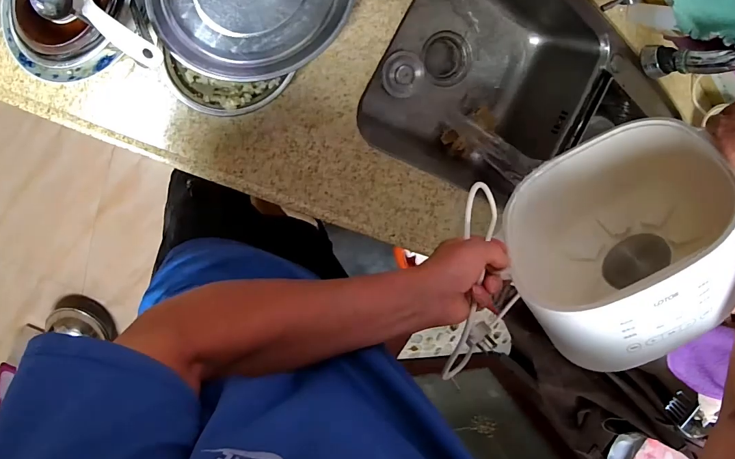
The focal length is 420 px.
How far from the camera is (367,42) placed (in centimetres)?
47.3

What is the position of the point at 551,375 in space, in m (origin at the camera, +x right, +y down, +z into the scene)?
(0.395, 0.321, 0.816)

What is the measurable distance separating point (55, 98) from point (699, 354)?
1048mm

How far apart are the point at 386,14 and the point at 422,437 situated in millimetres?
452

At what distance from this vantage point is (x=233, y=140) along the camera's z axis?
0.482 meters

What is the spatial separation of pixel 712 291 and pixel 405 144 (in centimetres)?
58.7

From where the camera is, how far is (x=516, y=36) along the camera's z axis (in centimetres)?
74.7

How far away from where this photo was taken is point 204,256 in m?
0.485

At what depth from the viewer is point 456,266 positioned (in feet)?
1.226

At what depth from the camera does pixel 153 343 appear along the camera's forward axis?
10.39 inches

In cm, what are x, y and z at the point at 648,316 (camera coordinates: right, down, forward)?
(24.3, 7.9, 30.3)

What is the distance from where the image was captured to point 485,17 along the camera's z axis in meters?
0.720

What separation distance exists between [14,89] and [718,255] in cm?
76.2

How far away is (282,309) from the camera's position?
12.35 inches

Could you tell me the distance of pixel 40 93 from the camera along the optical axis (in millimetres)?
374

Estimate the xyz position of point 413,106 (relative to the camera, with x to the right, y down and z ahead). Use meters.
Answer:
(0.084, -0.225, 0.747)
